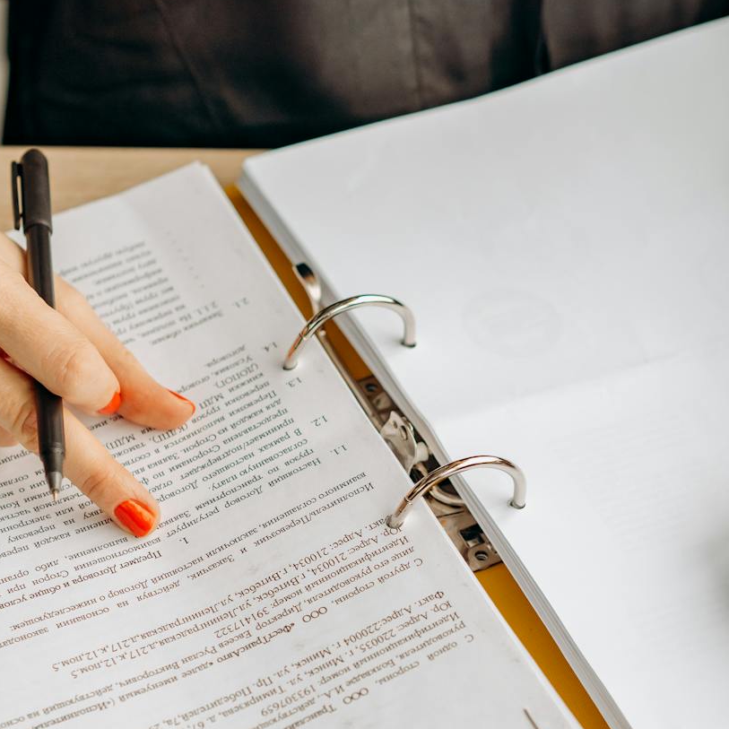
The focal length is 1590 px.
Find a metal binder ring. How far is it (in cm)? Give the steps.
Position in the image: (454, 471)
Edge pixels: (385, 517), (521, 470)
Size in the image = sqrt((521 - 385)**2 + (517 - 470)**2) = 144 px
Actual size ~ 4.9 cm
Depth = focal length * actual size / size in the image = 1590 * 4.9 / 144 = 54.1 cm
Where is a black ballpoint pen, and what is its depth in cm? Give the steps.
Position in the image: (46, 287)
Edge pixels: (29, 150), (56, 497)
Size in the image = sqrt((56 - 29)**2 + (497 - 150)**2) = 348 px
Actual size ~ 13.1 cm
Depth = focal length * actual size / size in the image = 1590 * 13.1 / 348 = 59.9 cm
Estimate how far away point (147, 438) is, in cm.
57.2
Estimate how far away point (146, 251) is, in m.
0.633
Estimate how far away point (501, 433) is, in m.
0.576
